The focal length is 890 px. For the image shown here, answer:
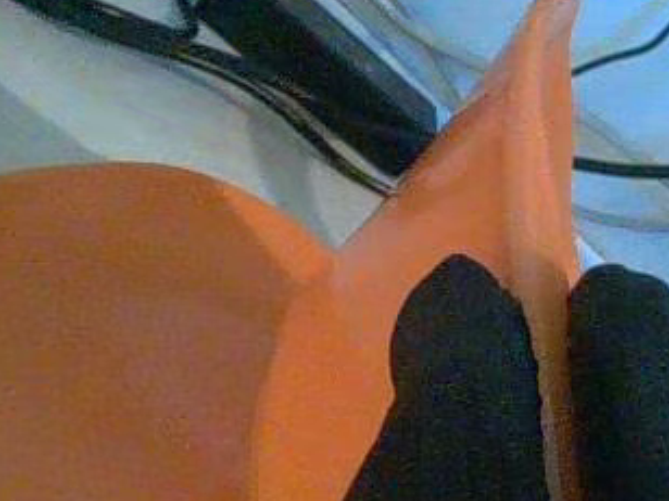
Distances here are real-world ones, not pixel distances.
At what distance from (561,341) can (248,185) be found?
0.28m

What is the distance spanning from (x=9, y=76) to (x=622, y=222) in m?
0.35

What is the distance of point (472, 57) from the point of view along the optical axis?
48.1 cm

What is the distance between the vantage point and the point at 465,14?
482 mm

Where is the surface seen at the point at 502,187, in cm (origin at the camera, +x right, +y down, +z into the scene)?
(2.2, -0.8, 11.1)

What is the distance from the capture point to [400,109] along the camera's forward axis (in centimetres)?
46.3

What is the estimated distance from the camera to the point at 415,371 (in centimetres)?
7.7

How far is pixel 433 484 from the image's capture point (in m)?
0.06

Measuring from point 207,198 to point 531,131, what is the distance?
0.15 meters

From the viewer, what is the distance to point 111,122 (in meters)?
0.32

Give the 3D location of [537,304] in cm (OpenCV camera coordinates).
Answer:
(2.2, 0.6, 9.3)

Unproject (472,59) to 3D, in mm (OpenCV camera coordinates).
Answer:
(77, -105, 480)

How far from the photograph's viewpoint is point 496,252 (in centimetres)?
10.6

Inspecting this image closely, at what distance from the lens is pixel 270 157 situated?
0.40m

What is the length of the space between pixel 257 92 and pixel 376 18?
0.11 meters

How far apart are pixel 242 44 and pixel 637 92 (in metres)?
0.21

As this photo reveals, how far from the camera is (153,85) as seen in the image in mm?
365
